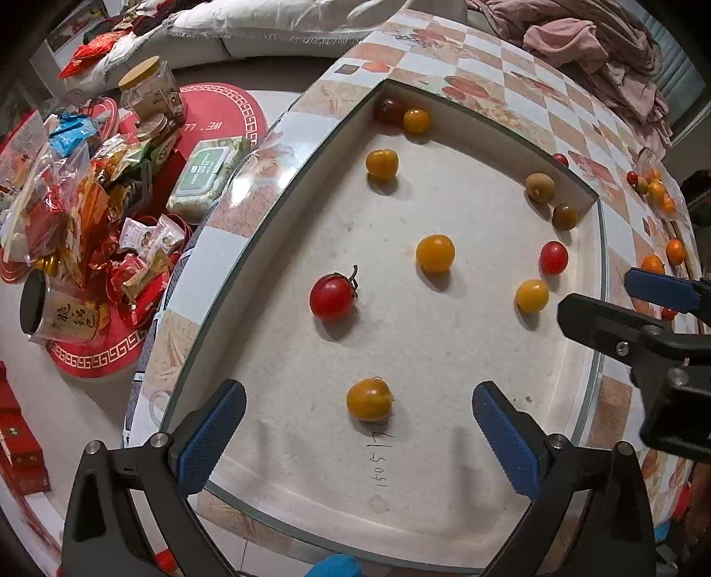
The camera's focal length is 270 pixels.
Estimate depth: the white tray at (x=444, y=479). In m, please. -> About 0.127m.
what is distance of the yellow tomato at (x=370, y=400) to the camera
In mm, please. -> It's 119mm away.
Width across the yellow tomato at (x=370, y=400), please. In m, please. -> 0.022m, roughly.
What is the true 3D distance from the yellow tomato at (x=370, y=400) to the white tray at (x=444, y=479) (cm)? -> It's about 7.1cm.
